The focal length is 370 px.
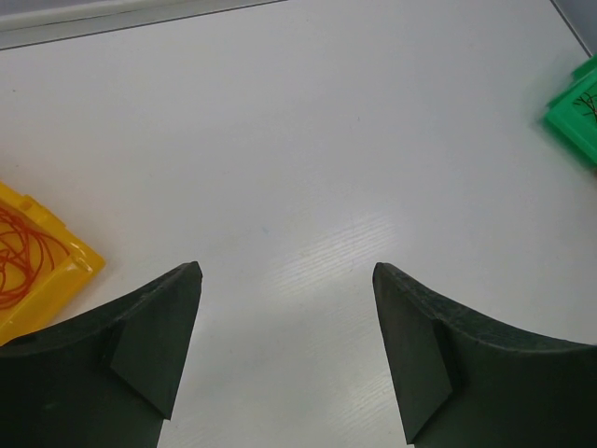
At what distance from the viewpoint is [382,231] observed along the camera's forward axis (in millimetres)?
416

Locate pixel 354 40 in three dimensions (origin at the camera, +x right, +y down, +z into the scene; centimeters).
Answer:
(7.3, -25.5, 49.1)

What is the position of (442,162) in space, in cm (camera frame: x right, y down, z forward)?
(18.0, -8.5, 46.4)

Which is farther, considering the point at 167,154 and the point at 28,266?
the point at 167,154

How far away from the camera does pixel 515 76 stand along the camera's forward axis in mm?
542

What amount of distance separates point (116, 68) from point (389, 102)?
1.077 feet

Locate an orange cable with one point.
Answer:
(23, 257)

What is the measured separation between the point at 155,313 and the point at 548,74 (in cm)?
67.5

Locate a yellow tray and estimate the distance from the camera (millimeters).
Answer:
(57, 272), 291 millimeters

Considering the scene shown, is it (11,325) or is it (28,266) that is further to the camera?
(28,266)

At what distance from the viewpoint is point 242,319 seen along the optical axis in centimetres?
35.3

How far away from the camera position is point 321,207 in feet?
1.336

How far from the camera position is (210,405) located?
0.325 meters

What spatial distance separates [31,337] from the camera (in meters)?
0.077

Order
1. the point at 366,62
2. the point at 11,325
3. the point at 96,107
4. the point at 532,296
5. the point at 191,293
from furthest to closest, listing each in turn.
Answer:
the point at 366,62 > the point at 532,296 > the point at 96,107 > the point at 11,325 > the point at 191,293

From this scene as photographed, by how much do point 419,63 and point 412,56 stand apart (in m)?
0.014

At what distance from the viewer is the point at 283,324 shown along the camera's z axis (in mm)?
361

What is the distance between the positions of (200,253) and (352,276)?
160mm

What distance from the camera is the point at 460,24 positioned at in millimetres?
548
